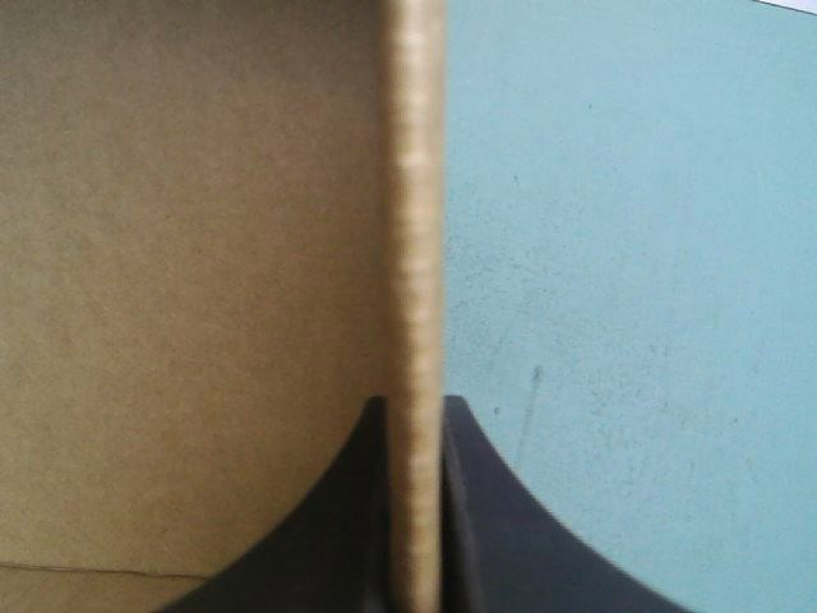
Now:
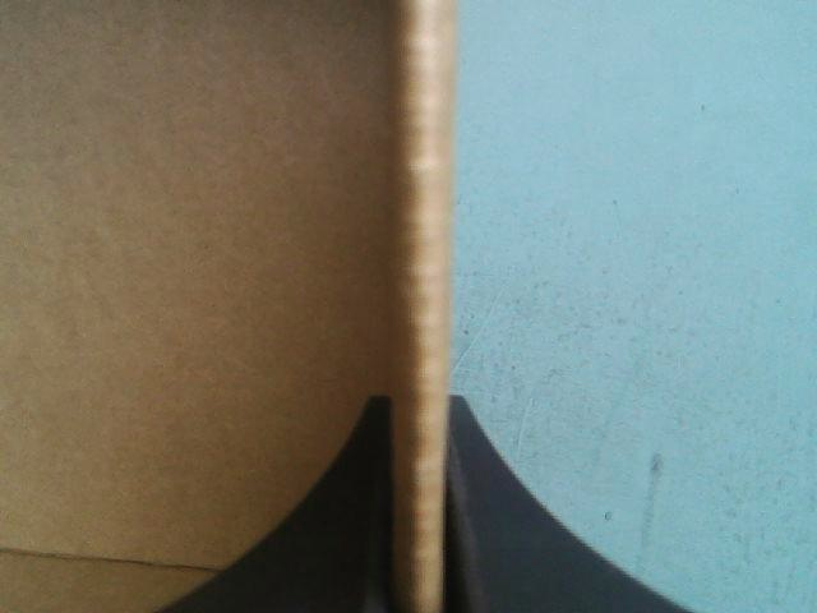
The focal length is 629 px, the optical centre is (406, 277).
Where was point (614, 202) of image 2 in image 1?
[515, 177]
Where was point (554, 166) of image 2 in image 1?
[468, 150]
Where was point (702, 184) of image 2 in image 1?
[586, 164]
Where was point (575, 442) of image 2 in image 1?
[474, 356]
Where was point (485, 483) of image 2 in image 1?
on the gripper
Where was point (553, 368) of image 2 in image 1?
[460, 300]
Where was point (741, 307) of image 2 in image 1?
[613, 257]
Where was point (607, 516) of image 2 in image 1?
[495, 411]
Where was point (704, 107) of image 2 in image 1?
[590, 106]
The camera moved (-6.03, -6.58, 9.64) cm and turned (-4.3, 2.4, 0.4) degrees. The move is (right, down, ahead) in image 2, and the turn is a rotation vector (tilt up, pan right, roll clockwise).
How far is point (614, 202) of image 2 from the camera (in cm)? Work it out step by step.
Same point in image 1: (515, 177)
Lens distortion: small
Without the rotation = (515, 177) rotated by (4.3, -2.4, -0.4) degrees = (489, 128)
Disparity in x = 489 - 614 = -125 px
Pixels from centre = 489 - 406 = 83 px
Depth = (focal length * move right - pixels from centre * move ahead) / disparity = (629 * (-6.03) - 83 * 9.64) / (-125) = (-3792.87 - 800.12) / (-125) = -4592.99 / (-125) = 36.7 cm
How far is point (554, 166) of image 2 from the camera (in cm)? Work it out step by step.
Same point in image 1: (468, 150)
Lens distortion: small
Without the rotation = (468, 150) rotated by (4.3, -2.4, -0.4) degrees = (441, 100)
Disparity in x = 441 - 554 = -113 px
Pixels from centre = 441 - 406 = 35 px
Depth = (focal length * move right - pixels from centre * move ahead) / disparity = (629 * (-6.03) - 35 * 9.64) / (-113) = (-3792.87 - 337.4) / (-113) = -4130.27 / (-113) = 36.6 cm
